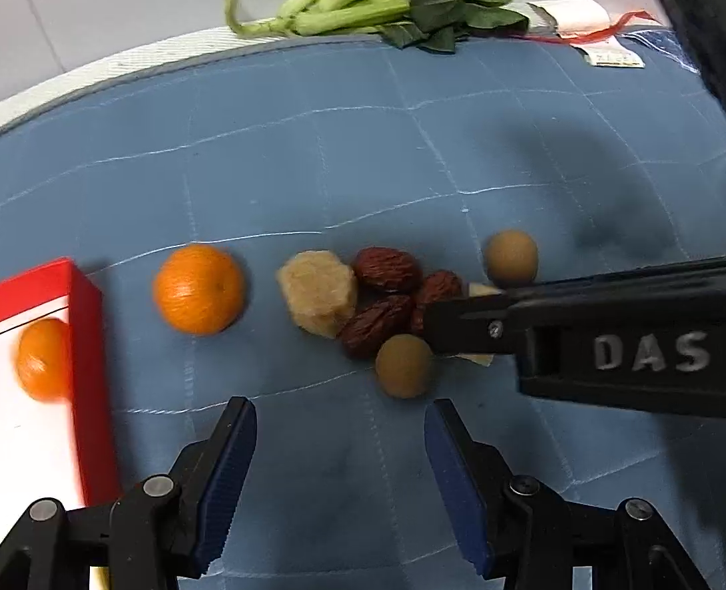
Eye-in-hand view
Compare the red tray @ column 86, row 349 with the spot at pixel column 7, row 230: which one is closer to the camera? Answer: red tray @ column 86, row 349
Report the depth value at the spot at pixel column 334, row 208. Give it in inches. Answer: 7.2
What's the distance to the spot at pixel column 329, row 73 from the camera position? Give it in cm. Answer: 23.0
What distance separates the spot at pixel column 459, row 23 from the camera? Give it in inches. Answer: 9.5
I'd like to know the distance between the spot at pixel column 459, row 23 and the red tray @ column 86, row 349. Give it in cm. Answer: 30.0
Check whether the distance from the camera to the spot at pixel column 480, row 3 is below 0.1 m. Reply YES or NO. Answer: NO
